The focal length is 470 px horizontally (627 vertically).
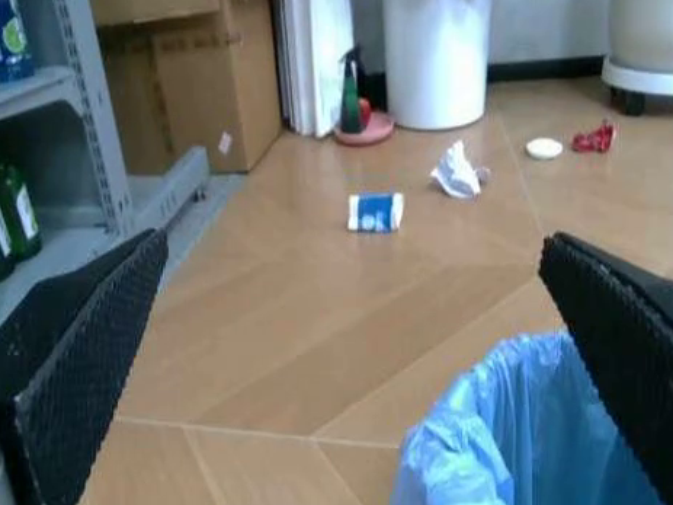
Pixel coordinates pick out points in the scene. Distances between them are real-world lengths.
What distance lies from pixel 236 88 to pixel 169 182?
1.009 feet

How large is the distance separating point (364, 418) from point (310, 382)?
102 mm

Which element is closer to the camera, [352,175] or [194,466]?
[194,466]

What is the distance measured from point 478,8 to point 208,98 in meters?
0.85

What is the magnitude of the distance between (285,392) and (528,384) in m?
0.42

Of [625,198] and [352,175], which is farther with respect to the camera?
[352,175]

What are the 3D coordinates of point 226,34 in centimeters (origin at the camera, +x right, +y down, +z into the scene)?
(-30.5, -45.0, 126.7)

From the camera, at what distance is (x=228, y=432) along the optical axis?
65.1cm

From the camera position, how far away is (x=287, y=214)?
1169 mm

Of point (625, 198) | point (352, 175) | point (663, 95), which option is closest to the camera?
point (625, 198)

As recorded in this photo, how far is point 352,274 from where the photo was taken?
937 mm

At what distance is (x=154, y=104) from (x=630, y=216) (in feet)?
4.11

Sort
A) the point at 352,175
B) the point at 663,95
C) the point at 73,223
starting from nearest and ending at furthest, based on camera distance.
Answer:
the point at 73,223 → the point at 352,175 → the point at 663,95

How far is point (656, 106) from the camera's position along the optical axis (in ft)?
5.00

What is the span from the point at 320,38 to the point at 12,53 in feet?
3.09

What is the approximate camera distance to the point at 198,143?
139.3 centimetres

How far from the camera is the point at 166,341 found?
0.83 m

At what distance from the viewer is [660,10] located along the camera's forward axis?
1.36m

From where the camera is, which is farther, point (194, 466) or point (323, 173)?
point (323, 173)

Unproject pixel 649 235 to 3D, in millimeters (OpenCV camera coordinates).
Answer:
(618, -26, 947)

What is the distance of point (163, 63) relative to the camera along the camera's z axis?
4.337 ft

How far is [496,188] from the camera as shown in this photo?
3.857 ft

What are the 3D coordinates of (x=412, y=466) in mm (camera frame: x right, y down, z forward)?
(43, 92, 271)
